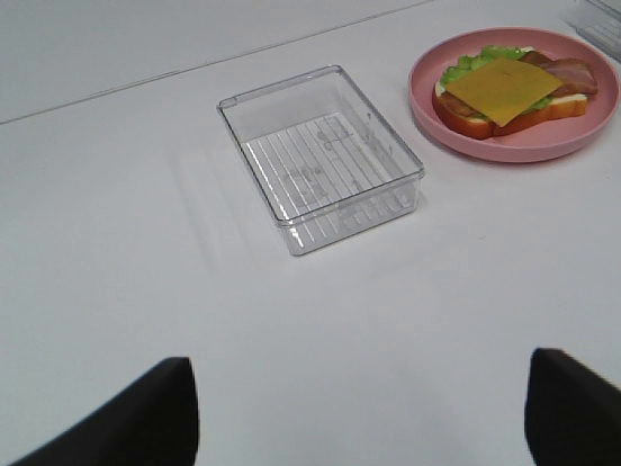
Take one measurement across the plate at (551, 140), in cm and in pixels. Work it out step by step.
True size ≈ 20.5 cm
Edge pixels: (410, 95), (620, 95)
Size in the image = 620 - 410 = 210 px
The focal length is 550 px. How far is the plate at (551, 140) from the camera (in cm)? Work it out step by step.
Distance from the camera = focal length * true size / size in the image = 550 * 20.5 / 210 = 53.7 cm
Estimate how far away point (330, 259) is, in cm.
47.0
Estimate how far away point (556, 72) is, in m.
0.569
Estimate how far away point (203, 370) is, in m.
0.408
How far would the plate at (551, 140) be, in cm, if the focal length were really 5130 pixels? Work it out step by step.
Distance from the camera = focal length * true size / size in the image = 5130 * 20.5 / 210 = 500.8 cm
